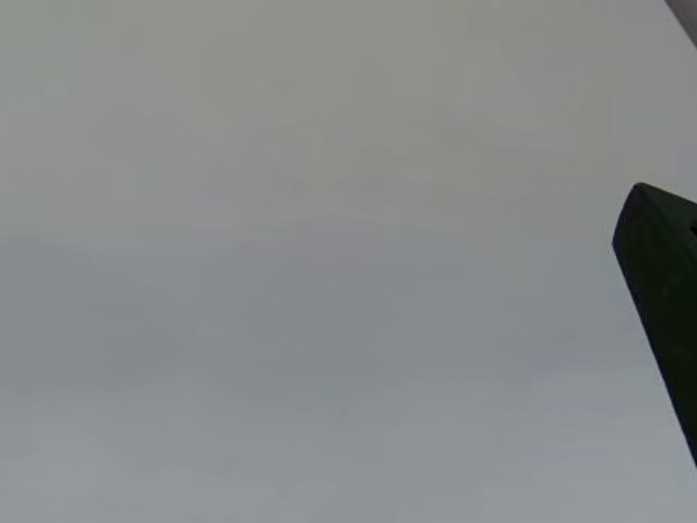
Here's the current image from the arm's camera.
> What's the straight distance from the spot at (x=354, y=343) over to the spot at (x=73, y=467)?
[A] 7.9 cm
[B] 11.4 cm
[B]
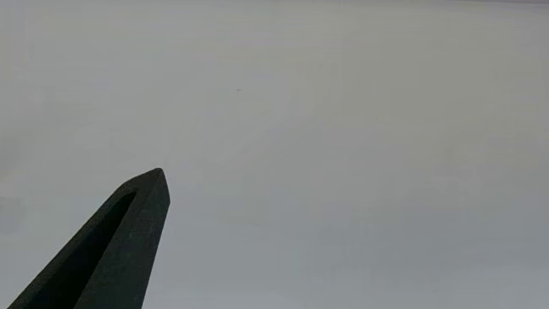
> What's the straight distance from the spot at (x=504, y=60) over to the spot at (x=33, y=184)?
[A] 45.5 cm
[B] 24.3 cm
[A]
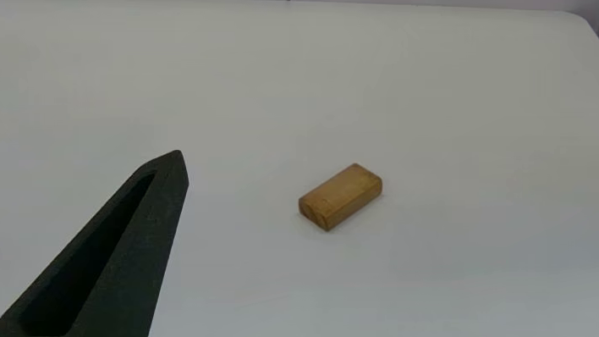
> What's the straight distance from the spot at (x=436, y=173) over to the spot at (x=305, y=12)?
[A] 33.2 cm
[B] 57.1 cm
[A]
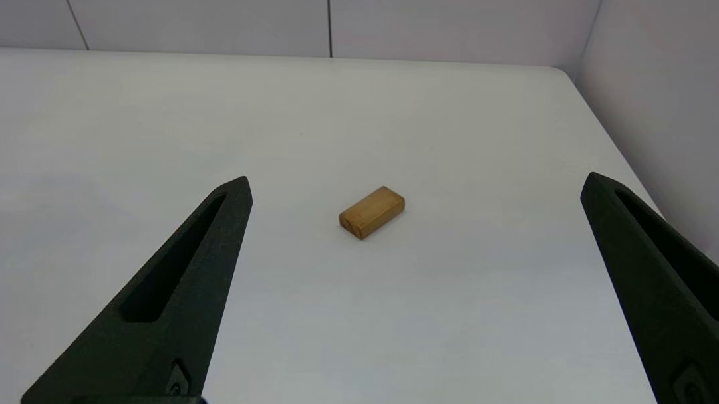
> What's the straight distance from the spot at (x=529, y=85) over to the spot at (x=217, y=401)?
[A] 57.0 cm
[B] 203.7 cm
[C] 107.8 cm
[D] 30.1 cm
[A]
